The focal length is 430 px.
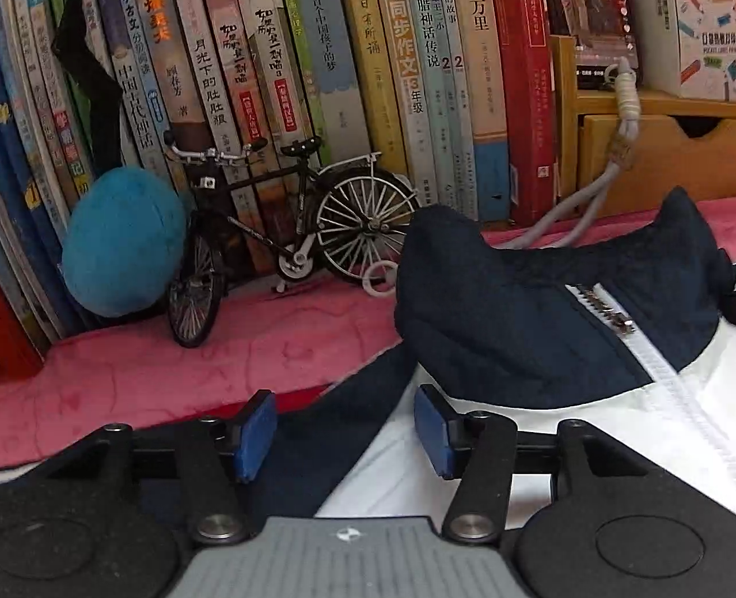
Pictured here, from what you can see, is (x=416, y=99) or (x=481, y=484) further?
(x=416, y=99)

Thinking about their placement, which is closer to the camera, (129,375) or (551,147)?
(129,375)

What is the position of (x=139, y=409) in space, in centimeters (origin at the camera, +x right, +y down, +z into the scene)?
(-11.0, 5.4, 18.2)

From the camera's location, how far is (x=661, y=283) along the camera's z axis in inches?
6.49

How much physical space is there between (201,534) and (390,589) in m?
0.030

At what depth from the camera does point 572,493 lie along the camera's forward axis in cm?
6.5

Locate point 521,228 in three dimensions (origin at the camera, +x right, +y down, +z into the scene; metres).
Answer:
(0.101, -0.046, 0.268)

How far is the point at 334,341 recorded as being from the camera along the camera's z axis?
0.206m

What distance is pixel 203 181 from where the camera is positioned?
215mm

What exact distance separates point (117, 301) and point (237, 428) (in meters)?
0.136

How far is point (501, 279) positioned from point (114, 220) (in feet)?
0.572

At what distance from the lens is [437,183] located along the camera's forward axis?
0.878ft

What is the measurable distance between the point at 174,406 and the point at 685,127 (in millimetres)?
362

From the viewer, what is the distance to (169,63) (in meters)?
0.191

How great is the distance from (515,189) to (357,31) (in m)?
0.140

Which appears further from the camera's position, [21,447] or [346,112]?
[346,112]

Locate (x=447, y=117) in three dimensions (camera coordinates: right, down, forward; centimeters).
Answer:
(5.0, -11.2, 24.6)

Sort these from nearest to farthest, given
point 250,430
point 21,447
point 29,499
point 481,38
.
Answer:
point 29,499, point 250,430, point 21,447, point 481,38

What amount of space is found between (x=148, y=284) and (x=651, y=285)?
24.3 centimetres

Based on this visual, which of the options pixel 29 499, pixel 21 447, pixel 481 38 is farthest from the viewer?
pixel 481 38

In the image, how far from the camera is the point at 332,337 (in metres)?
0.209

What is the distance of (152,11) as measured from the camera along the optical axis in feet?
0.563

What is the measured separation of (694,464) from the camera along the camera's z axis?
0.343 ft
